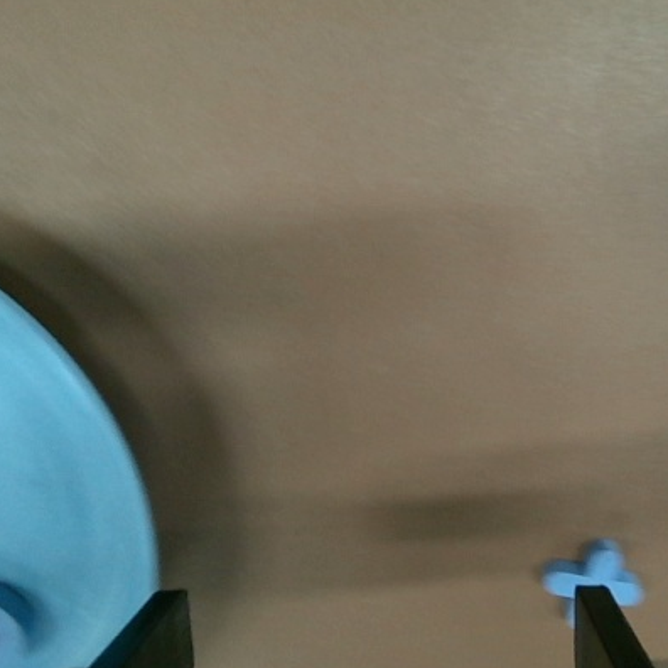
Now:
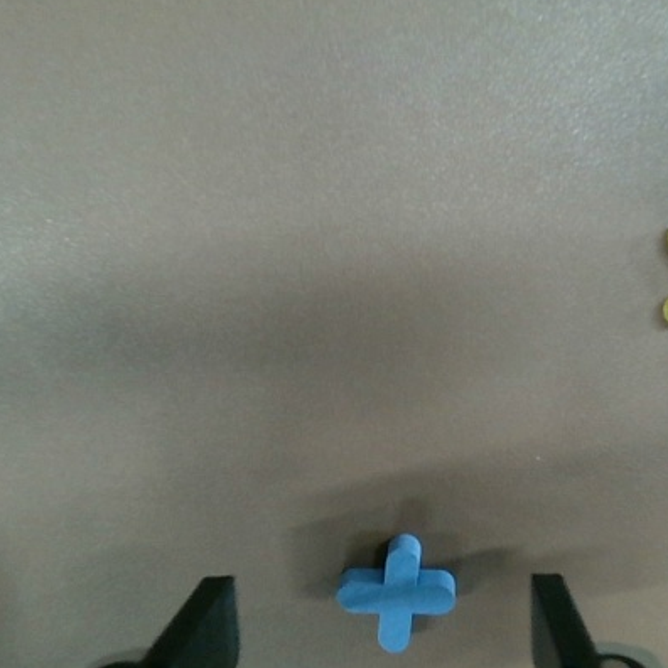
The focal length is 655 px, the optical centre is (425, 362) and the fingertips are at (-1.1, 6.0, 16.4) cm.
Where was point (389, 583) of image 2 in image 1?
[591, 576]
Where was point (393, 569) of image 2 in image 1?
[595, 566]
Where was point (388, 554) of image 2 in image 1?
[591, 553]
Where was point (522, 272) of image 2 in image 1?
out of view
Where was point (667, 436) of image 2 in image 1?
out of view
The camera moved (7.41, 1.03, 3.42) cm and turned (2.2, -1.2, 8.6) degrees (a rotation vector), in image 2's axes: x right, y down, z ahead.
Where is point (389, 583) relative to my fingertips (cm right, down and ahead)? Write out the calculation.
In image 1: (591, 576)
Lens distortion: small
Corrected for the turn = (591, 576) rotated by (-2.2, 1.2, -8.6) degrees = (641, 577)
Disparity in x = 641 - 389 = 252 px
Pixels from centre = 641 - 425 = 216 px
Depth = (focal length * move right - pixels from centre * move ahead) / disparity = (655 * 7.41 - 216 * 3.42) / 252 = (4853.55 - 738.72) / 252 = 4114.83 / 252 = 16.3 cm
Right of the camera = (x - centre x) * depth / focal length = (389 - 425) * 16.3 / 655 = -0.9 cm
Down from the camera = (y - centre y) * depth / focal length = (583 - 362) * 16.3 / 655 = 5.5 cm
Offset = (right, down, depth) - fingertips = (-0.9, 5.5, 16.3) - (-1.1, 6.0, 16.4) = (0.2, -0.5, -0.1) cm
Between the fingers? yes
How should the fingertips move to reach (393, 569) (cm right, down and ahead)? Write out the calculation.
In image 1: (595, 566)
Lens distortion: small
Corrected for the turn = (595, 566) rotated by (-2.2, 1.2, -8.6) degrees = (643, 566)
Disparity in x = 643 - 393 = 250 px
Pixels from centre = 643 - 425 = 218 px
Depth = (focal length * move right - pixels from centre * move ahead) / disparity = (655 * 7.41 - 218 * 3.42) / 250 = (4853.55 - 745.56) / 250 = 4107.99 / 250 = 16.4 cm
Right of the camera = (x - centre x) * depth / focal length = (393 - 425) * 16.4 / 655 = -0.8 cm
Down from the camera = (y - centre y) * depth / focal length = (569 - 362) * 16.4 / 655 = 5.2 cm
Offset = (right, down, depth) - fingertips = (-0.8, 5.2, 16.4) - (-1.1, 6.0, 16.4) = (0.3, -0.8, 0.0) cm
Between the fingers? yes
